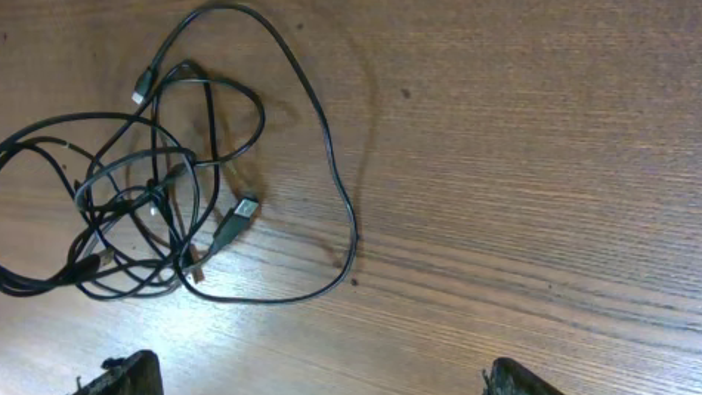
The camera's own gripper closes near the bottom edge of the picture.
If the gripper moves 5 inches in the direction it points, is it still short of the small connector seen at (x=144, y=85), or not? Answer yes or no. yes
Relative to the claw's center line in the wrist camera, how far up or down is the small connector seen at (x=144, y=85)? up by 0.3 inches
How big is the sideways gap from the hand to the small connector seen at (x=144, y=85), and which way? left by 5.2 inches
